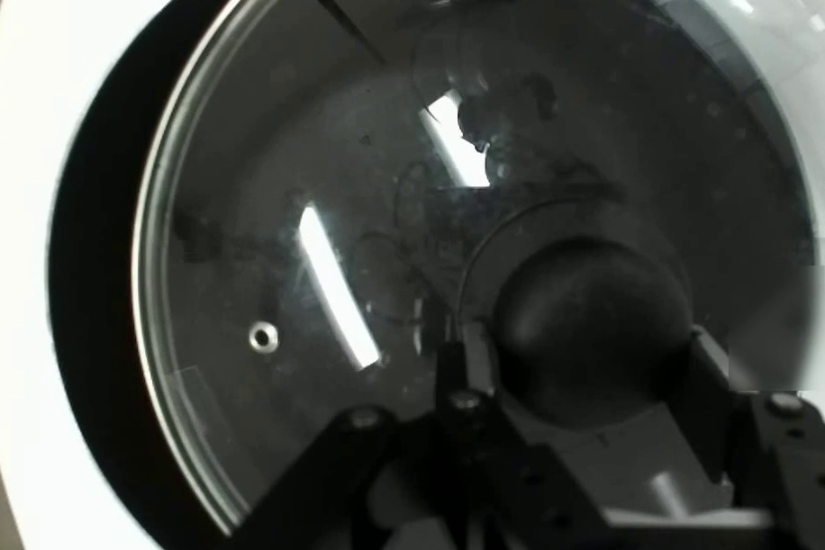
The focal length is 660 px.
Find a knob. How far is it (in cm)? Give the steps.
Location: (592, 295)
Edge pixels: (541, 417), (629, 251)
Size in the image = √((629 - 541)² + (417 - 251)²) = 188 px
Real size ≈ 4.5 cm
Distance from the camera = focal length · real size / size in the image = 660 · 4.5 / 188 = 15.8 cm
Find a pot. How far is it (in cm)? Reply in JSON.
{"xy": [93, 264], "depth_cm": 21.8}
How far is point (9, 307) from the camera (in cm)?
32.8
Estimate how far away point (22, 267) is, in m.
0.33
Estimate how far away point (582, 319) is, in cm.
15.7
